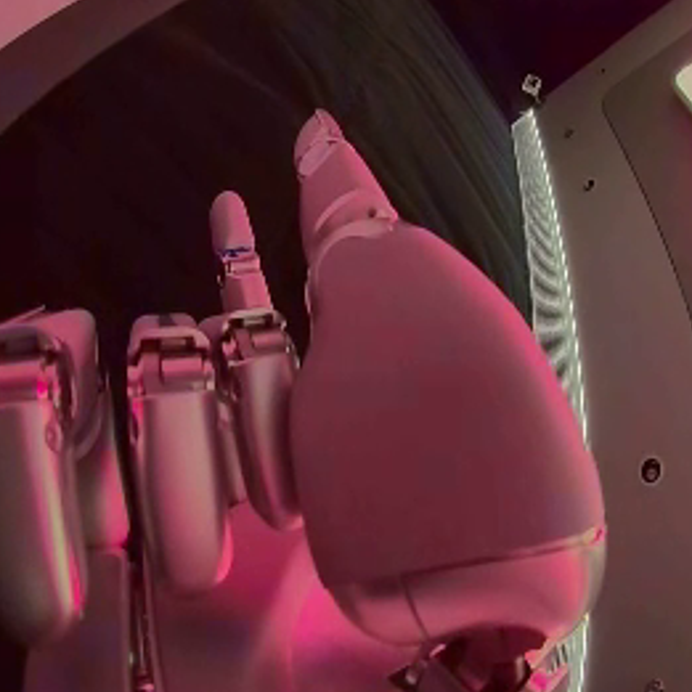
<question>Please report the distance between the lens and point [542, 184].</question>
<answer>212.9 cm.</answer>
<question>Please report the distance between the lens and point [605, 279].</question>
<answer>147.5 cm.</answer>
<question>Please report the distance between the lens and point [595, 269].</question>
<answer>154.3 cm.</answer>
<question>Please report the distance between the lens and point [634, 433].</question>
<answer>111.9 cm.</answer>
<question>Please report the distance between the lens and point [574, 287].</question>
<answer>161.0 cm.</answer>
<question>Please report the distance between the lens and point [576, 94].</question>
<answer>221.4 cm.</answer>
